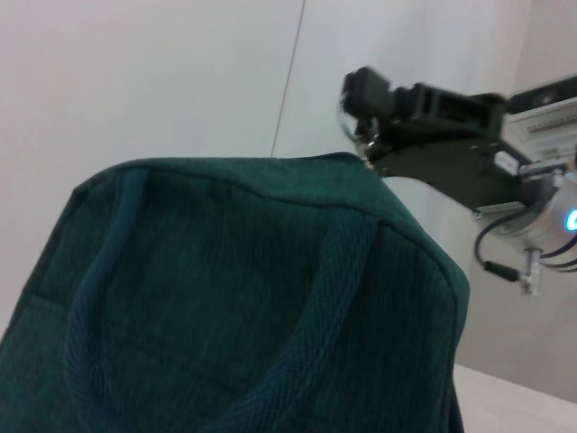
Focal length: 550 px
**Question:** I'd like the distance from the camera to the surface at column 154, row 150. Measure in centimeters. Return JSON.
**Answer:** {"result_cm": 52.1}

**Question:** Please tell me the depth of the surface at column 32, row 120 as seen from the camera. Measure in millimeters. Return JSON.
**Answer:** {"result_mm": 422}

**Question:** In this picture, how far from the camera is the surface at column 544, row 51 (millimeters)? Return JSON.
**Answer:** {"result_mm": 1403}

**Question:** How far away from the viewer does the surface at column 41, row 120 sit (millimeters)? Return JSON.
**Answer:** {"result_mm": 428}

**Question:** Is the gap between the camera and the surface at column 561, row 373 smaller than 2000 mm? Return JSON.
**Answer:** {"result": true}

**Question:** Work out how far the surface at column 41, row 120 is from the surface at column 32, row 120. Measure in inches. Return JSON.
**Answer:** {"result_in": 0.3}

